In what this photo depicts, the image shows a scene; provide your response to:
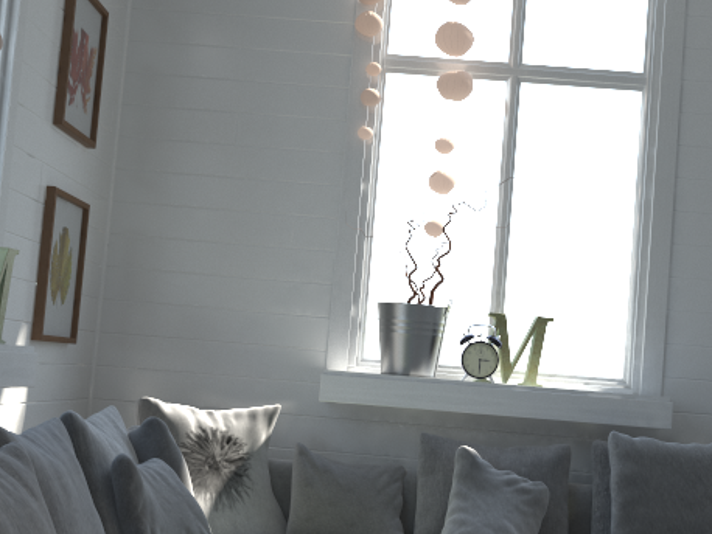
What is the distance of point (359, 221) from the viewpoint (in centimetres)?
618

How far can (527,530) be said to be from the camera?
5305 millimetres

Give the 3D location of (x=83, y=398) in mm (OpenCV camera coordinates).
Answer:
(-1186, 571, 6018)

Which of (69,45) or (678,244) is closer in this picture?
(69,45)

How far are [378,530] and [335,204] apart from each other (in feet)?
4.93

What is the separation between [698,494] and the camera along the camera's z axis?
17.7 ft

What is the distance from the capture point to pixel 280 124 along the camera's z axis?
621cm

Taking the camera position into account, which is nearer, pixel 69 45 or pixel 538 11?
pixel 69 45

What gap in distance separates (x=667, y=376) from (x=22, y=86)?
3.04 meters

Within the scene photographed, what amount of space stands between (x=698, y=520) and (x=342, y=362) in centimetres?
168

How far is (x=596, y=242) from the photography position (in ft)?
20.3

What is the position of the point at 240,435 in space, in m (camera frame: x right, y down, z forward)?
(-0.47, 0.68, 5.59)

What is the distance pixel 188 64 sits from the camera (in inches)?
246

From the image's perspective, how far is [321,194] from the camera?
243 inches

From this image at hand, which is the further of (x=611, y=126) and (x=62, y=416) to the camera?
(x=611, y=126)

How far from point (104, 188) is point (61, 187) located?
733 millimetres

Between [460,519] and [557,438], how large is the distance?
94 centimetres

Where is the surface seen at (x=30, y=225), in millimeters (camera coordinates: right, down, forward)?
(-1176, -149, 4998)

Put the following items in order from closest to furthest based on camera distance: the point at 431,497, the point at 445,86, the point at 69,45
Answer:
the point at 69,45 → the point at 431,497 → the point at 445,86

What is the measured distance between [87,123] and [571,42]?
2212mm

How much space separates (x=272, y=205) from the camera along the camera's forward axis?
243 inches

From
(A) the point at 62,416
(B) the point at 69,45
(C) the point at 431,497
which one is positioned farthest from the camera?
(C) the point at 431,497

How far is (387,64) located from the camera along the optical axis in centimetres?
626
